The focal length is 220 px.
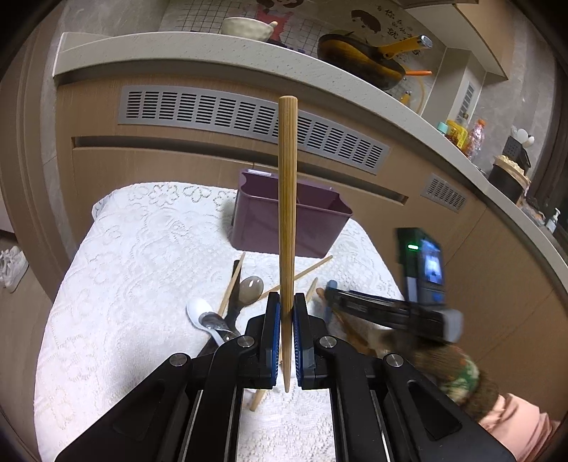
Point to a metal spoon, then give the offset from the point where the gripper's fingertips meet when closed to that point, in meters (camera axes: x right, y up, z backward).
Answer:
(212, 321), offset (-0.086, -0.062, -0.107)

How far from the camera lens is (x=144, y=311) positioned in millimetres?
217

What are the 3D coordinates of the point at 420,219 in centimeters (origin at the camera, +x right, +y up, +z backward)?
(45.4, 7.1, -62.6)

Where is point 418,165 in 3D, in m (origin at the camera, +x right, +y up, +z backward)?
(0.365, 0.204, -0.490)

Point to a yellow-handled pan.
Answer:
(369, 60)

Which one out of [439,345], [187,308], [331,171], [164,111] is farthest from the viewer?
[331,171]

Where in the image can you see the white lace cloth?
(124, 284)

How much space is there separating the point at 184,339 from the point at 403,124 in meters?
0.558

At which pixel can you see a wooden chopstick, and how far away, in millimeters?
(287, 198), 80 millimeters

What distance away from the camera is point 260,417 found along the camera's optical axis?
172 millimetres

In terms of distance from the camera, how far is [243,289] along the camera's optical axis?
0.955 feet

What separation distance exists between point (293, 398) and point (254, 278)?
174 millimetres

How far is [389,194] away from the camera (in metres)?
0.549

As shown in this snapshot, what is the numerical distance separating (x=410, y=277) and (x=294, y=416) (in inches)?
7.47

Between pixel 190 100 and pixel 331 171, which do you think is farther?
pixel 331 171

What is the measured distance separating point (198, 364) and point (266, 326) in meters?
0.035

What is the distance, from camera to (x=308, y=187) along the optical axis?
38.1cm

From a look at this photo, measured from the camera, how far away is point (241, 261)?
0.335 m

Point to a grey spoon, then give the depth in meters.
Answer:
(250, 290), 0.293 meters

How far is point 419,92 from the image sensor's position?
770 mm

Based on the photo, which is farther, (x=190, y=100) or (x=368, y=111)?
(x=368, y=111)

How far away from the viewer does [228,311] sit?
26.0 cm

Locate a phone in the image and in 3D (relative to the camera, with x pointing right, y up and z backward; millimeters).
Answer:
[431,267], at (145, -27, -181)
